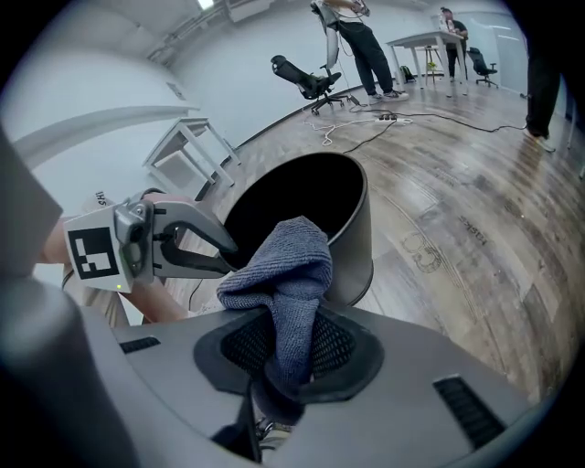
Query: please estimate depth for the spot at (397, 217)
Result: 13.3 inches
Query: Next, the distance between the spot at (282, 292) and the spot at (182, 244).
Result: 54.0 inches
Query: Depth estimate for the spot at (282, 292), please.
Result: 3.3 inches
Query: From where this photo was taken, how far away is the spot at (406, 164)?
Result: 16.6 inches
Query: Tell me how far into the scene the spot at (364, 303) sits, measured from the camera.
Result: 10.5 inches
